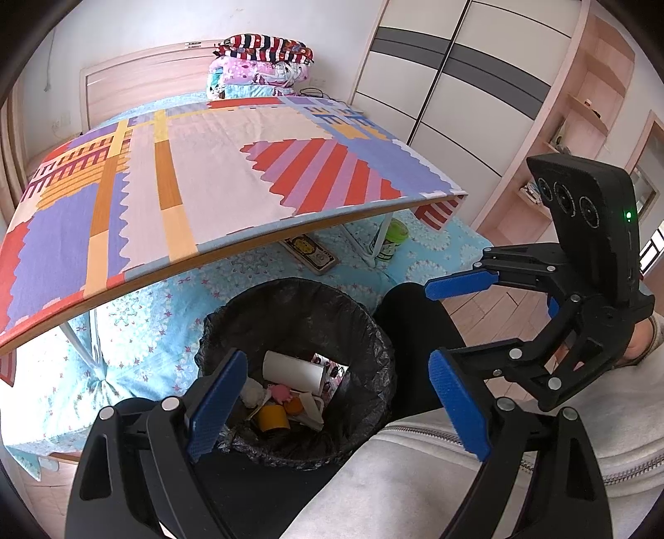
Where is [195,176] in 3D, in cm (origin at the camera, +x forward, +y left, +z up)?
(24.9, 17.1, 12.8)

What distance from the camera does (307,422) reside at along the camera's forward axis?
0.36m

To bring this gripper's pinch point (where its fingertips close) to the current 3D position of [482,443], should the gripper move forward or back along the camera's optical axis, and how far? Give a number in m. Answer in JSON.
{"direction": "back", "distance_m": 0.073}

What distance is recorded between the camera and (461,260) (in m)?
0.77

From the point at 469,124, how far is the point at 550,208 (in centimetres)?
178.8

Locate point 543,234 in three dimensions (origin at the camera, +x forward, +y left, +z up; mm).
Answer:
(1514, -1635, 395)

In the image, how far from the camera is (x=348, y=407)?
0.35 m

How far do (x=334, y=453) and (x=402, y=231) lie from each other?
505 millimetres

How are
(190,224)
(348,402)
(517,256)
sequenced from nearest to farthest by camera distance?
(517,256)
(190,224)
(348,402)

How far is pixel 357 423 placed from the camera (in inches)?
11.00

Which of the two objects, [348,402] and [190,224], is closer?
[190,224]

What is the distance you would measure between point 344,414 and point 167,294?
15.28 inches

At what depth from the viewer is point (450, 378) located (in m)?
0.09

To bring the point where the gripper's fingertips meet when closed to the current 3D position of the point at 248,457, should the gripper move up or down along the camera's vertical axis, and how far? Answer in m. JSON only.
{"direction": "down", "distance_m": 0.157}

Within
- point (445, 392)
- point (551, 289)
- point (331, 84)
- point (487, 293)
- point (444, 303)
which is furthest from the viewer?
point (331, 84)

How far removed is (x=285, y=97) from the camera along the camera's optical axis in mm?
519

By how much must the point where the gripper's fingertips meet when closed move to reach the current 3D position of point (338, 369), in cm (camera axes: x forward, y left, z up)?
(26.3, 0.0, -10.4)

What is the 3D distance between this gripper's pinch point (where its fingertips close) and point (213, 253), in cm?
14.0

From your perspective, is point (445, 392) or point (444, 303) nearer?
point (445, 392)

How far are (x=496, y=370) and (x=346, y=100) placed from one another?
2681 mm

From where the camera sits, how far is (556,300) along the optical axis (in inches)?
4.73

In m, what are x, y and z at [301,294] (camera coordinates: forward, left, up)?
(0.341, 0.051, -0.014)

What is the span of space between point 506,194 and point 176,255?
186.2 centimetres

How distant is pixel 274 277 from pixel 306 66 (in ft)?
5.38

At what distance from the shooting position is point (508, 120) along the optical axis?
1.11 metres

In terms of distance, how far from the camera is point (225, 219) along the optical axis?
220 millimetres

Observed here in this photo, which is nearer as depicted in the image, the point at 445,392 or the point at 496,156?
the point at 445,392
